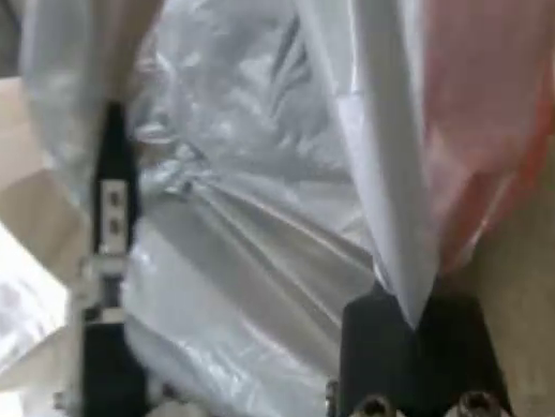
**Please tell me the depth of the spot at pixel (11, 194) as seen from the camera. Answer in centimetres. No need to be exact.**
39 cm from the camera.

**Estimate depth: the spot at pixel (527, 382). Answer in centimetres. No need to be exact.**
The camera is 60 cm from the spot at pixel (527, 382).

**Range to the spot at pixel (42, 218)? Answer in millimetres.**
I'd estimate 403 mm.

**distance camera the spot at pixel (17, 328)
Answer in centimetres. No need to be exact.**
Depth: 44 cm.

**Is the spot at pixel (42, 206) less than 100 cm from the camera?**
yep

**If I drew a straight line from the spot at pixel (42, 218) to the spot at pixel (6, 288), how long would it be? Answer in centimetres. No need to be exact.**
roughly 6 cm

